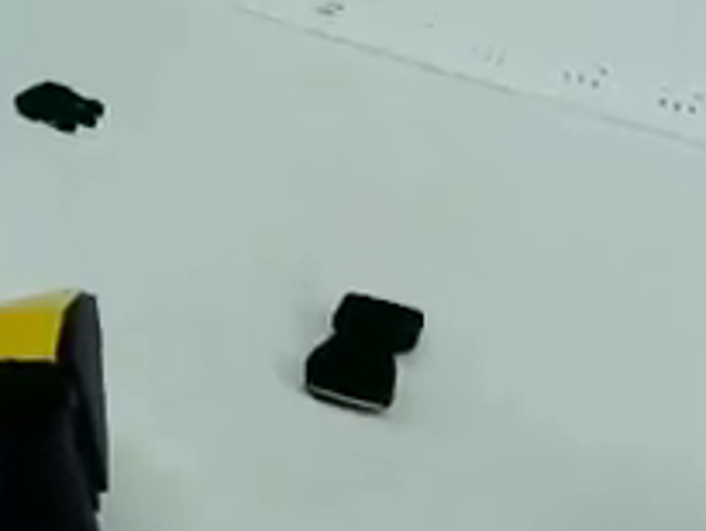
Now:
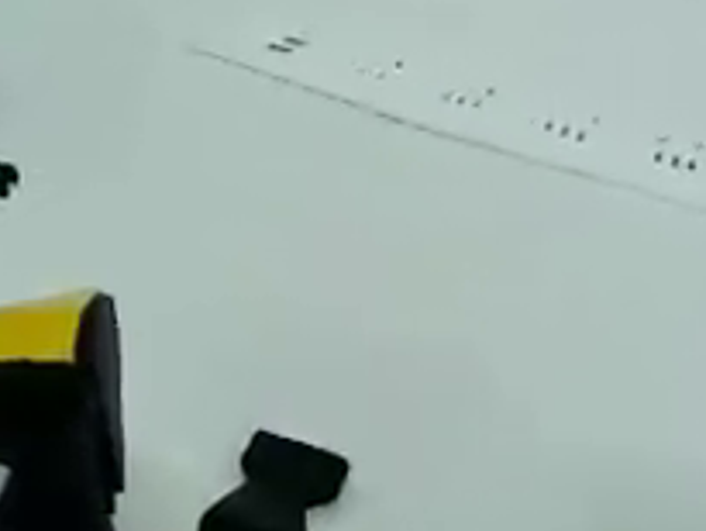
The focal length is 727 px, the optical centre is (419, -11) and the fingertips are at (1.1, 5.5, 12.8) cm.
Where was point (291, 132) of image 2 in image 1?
[325, 82]
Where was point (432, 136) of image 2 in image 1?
[459, 81]
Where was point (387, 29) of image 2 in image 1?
out of view
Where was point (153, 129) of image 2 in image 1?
[211, 74]
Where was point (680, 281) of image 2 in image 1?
[680, 223]
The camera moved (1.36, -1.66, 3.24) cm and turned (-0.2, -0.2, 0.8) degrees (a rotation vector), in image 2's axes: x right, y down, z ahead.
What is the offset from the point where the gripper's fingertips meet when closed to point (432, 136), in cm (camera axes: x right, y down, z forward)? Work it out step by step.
In image 1: (459, 81)
Lens distortion: small
Without the rotation = (459, 81) rotated by (0.2, 0.2, -0.8) degrees = (463, 78)
Disparity in y = 78 − 136 = -58 px
Pixels from centre = 78 − (-11) = 89 px
Depth = (focal length × move down − pixels from centre × move ahead) / disparity = (727 × (-1.66) − 89 × 3.24) / (-58) = (-1206.82 − 288.36) / (-58) = -1495.18 / (-58) = 25.8 cm
Right of the camera = (x − centre x) × depth / focal length = (432 − 419) × 25.8 / 727 = 0.5 cm
Down from the camera = (y − centre y) × depth / focal length = (136 − (-11)) × 25.8 / 727 = 5.2 cm
From the fingertips = (right, down, depth) − fingertips = (0.5, 5.2, 25.8) − (1.1, 5.5, 12.8) = (-0.6, -0.3, 13.0) cm
Would the fingertips close on that exact spot? no
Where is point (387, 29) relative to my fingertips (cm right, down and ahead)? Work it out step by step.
In image 1: out of view, so can't triangulate
Estimated depth ≈ 34.8 cm
Right of the camera = (x − centre x) × depth / focal length = (387 − 419) × 34.8 / 727 = -1.5 cm
Down from the camera = (y − centre y) × depth / focal length = (29 − (-11)) × 34.8 / 727 = 1.9 cm
From the fingertips = (right, down, depth) − fingertips = (-1.5, 1.9, 34.8) − (1.1, 5.5, 12.8) = (-2.6, -3.6, 22.0) cm
Would the fingertips close on that exact spot? no
